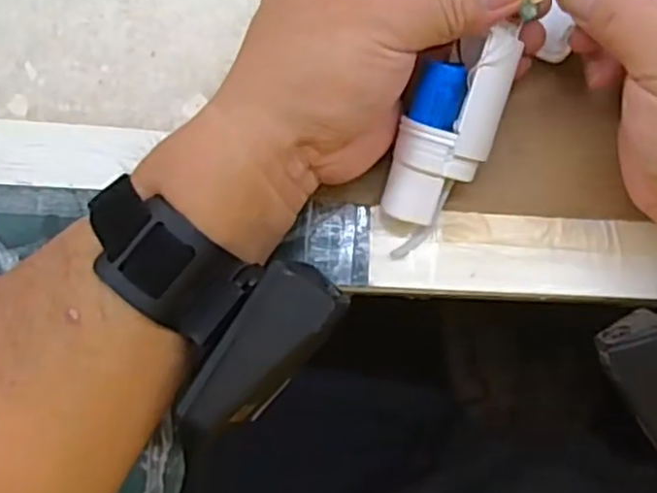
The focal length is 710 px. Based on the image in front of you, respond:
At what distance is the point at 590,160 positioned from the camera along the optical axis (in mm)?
316

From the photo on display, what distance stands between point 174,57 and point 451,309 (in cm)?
31.4

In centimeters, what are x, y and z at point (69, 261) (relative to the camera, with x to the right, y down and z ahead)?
(-9.3, 0.4, 26.3)

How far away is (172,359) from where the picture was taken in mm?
278

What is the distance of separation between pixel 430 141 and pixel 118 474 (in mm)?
176

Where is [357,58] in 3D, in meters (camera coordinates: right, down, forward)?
(0.011, -0.067, 0.243)

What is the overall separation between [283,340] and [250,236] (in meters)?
0.04

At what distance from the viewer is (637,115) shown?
0.816 ft

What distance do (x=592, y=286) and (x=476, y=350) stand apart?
259 millimetres

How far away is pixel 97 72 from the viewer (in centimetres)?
34.0

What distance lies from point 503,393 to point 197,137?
1.251ft

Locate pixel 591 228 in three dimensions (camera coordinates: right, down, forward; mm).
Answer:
(118, -9, 313)

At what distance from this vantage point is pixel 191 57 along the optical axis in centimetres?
33.8

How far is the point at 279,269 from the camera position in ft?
0.87

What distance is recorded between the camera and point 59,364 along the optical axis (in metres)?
0.26

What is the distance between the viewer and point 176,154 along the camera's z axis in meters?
0.26

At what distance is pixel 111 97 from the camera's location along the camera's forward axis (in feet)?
1.11

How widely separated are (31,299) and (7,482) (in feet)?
0.20
